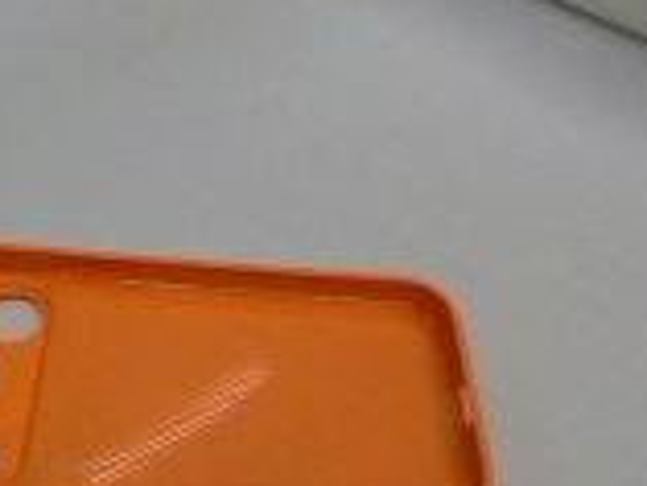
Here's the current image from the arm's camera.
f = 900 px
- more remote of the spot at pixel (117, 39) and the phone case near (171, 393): the spot at pixel (117, 39)
